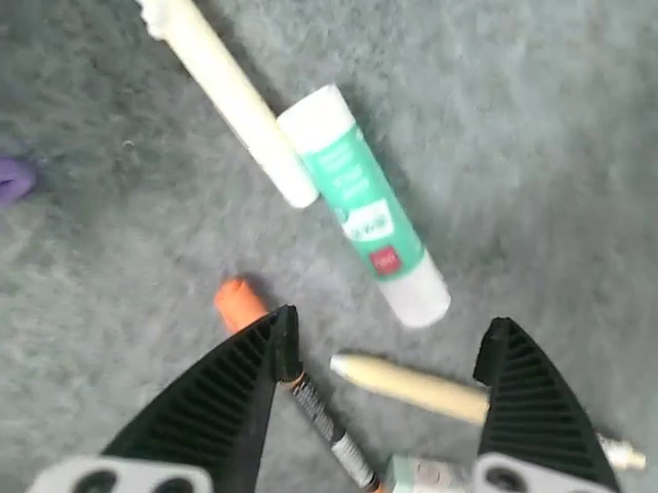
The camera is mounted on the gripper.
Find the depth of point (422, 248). 0.149 m
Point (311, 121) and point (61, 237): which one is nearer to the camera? point (311, 121)
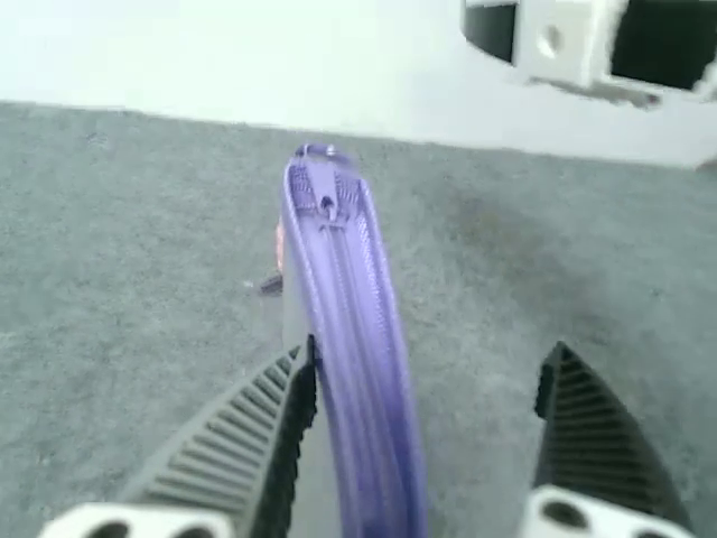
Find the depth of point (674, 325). 0.457 m
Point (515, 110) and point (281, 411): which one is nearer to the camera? point (281, 411)
